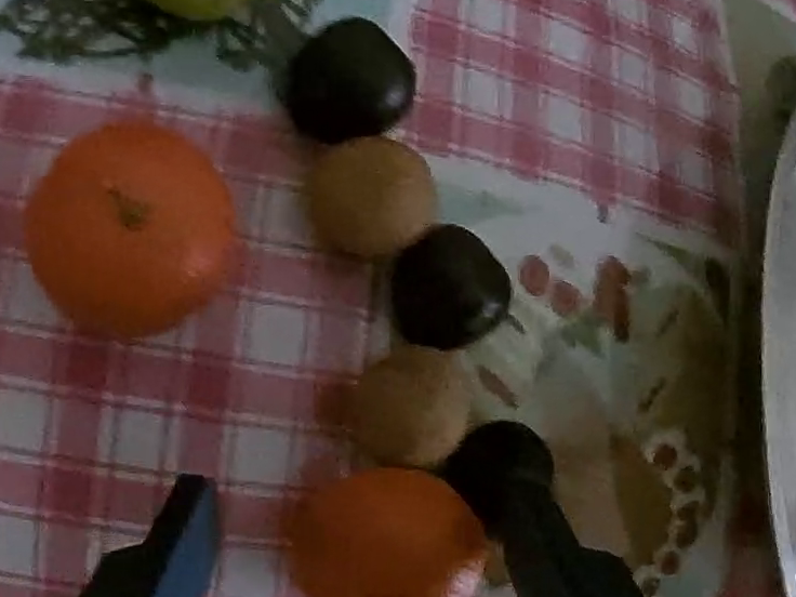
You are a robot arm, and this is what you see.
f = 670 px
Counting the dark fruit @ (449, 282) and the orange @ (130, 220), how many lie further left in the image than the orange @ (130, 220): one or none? none
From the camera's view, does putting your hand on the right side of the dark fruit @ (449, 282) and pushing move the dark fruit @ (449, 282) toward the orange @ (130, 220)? yes
